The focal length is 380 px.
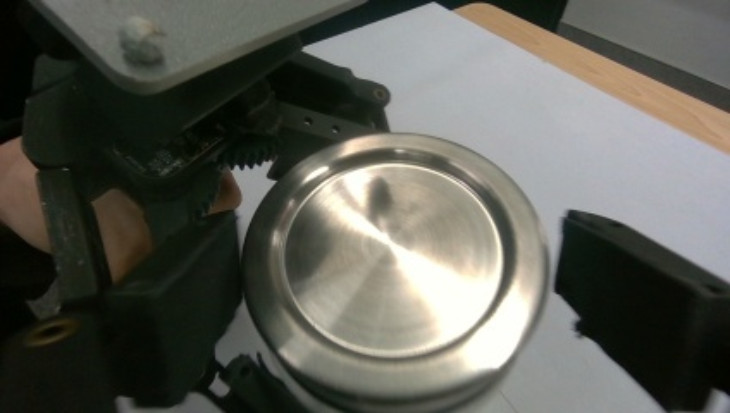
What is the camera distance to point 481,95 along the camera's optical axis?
0.393m

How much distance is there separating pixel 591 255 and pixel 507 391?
16.7 cm

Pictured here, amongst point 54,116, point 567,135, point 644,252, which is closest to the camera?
point 644,252

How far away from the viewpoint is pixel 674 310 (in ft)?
0.203

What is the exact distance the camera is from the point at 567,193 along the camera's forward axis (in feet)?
1.004

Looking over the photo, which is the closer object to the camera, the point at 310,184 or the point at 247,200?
the point at 310,184

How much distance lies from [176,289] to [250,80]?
0.166 ft

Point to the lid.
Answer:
[396,258]

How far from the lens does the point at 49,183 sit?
91mm

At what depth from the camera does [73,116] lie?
0.095 m

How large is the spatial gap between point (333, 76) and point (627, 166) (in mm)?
304

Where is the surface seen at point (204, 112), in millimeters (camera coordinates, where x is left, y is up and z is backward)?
(36, 21, -85)

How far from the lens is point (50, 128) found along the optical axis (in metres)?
0.093

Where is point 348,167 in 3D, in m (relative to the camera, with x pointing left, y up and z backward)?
(0.004, 0.009, -0.092)

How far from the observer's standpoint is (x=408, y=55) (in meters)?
0.441

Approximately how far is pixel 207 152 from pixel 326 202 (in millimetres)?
43

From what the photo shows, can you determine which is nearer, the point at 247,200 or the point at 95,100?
the point at 95,100

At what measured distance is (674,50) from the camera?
57.83 inches
